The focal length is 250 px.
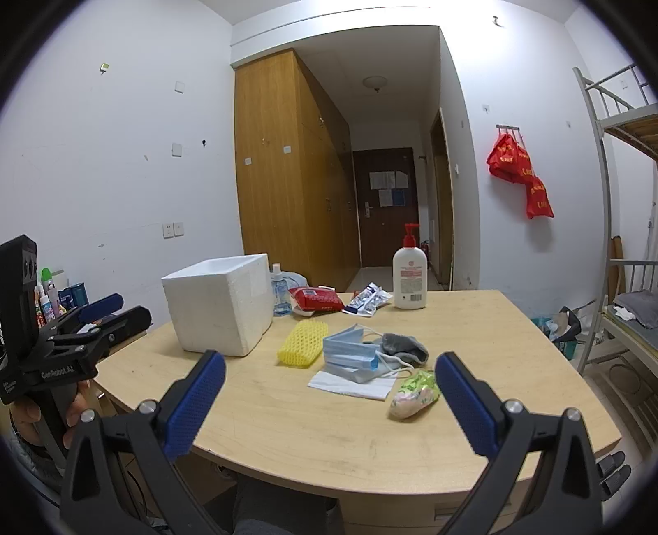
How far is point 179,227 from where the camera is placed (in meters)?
1.365

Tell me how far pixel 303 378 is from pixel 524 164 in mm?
1781

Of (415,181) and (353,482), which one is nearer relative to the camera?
(353,482)

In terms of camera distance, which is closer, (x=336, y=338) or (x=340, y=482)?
(x=340, y=482)

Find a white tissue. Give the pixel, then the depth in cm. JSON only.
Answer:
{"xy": [350, 385], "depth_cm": 33.1}

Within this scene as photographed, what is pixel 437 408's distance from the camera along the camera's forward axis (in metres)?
0.264

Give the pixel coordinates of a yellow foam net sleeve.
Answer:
[304, 344]

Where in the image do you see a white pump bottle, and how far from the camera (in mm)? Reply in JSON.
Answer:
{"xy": [409, 274], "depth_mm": 556}

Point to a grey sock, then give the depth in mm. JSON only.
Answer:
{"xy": [405, 348], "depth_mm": 371}

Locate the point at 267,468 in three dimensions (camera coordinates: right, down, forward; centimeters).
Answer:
(-6.3, 19.3, 20.1)

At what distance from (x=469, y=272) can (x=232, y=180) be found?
206.8 cm

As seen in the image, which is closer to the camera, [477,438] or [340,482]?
[477,438]

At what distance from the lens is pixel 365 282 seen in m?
3.541

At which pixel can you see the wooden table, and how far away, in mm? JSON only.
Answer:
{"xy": [473, 338], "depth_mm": 408}

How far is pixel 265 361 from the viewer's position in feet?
1.363

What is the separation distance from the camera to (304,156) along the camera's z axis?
1851 mm

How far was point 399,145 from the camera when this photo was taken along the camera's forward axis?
3726 mm

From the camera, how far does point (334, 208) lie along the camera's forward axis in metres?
2.729

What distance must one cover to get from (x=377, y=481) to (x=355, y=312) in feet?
1.405

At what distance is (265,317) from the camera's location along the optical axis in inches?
20.90

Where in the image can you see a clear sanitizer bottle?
(281, 294)

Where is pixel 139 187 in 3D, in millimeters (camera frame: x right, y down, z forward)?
(-1049, -514, 1024)

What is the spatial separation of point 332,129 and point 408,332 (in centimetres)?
301.8
